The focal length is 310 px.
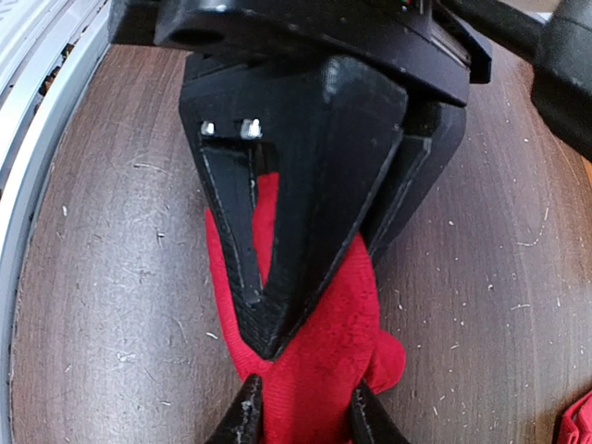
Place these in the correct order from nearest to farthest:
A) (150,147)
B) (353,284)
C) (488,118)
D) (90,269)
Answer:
(353,284)
(90,269)
(150,147)
(488,118)

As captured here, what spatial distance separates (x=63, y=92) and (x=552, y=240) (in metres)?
0.306

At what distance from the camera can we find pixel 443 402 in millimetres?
113

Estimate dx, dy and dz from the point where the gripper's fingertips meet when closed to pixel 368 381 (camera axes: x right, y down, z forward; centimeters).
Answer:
(2.1, -0.1, 0.1)

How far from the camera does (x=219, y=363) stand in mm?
102

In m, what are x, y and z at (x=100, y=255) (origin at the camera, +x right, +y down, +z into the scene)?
(-0.077, 0.014, 0.104)

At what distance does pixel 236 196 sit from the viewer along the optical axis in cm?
8.3

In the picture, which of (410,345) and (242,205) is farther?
(410,345)

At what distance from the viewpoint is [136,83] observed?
0.437ft

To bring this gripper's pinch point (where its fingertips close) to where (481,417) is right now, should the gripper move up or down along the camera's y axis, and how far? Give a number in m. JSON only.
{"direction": "down", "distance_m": 0.041}

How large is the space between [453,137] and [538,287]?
0.464 ft

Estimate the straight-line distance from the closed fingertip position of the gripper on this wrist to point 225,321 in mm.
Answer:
34

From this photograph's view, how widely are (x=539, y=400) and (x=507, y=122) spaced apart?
189 millimetres

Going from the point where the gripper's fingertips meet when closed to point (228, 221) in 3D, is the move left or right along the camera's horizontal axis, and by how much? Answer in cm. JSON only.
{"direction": "left", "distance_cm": 2.0}

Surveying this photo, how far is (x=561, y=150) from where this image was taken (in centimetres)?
20.5

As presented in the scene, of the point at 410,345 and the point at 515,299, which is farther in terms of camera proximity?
the point at 515,299

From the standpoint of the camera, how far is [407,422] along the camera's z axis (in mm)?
107

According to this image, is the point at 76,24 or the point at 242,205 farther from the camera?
the point at 76,24

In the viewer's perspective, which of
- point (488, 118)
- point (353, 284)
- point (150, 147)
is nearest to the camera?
point (353, 284)

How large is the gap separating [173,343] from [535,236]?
204 millimetres

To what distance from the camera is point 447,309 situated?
128 millimetres

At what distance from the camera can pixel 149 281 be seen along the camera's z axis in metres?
0.106

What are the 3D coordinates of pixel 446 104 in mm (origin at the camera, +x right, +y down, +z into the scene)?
(34, -27, 65)

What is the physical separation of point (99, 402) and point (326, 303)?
3.68 inches

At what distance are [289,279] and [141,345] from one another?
73 millimetres

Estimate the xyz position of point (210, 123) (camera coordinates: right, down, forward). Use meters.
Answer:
(-0.021, -0.023, 0.070)

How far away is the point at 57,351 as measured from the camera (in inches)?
3.42
